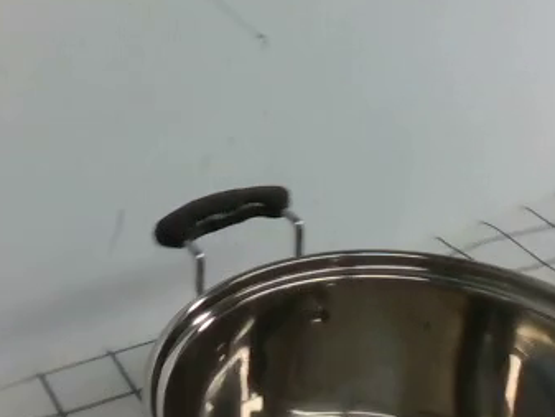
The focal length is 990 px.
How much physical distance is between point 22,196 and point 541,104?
0.426 metres

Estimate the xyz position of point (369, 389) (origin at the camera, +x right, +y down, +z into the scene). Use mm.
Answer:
(49, 96, 538)

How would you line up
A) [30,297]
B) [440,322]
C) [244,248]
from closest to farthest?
1. [440,322]
2. [30,297]
3. [244,248]

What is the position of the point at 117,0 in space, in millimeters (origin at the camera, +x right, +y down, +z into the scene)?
(-90, -118, 555)

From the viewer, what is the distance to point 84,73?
1.850 feet

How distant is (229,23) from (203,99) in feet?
0.164

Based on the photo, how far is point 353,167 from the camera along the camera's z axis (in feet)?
2.349

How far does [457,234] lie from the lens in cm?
80.4

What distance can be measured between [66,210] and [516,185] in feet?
1.296

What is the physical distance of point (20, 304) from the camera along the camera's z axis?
609mm

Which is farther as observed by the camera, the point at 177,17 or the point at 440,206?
the point at 440,206

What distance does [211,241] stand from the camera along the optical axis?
0.685 m

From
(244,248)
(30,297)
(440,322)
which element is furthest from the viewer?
(244,248)

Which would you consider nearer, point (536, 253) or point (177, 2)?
point (177, 2)

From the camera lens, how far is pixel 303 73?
654 mm

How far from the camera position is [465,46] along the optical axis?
0.724 m

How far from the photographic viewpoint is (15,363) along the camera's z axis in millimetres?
626

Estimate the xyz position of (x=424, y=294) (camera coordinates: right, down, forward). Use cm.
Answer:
(7.5, 4.4, 51.9)

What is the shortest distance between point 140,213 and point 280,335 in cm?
15.6

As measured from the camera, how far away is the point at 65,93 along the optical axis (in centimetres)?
56.2

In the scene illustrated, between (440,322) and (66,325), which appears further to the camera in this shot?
(66,325)

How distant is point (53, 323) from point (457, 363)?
0.258 m

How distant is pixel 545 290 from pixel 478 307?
34mm
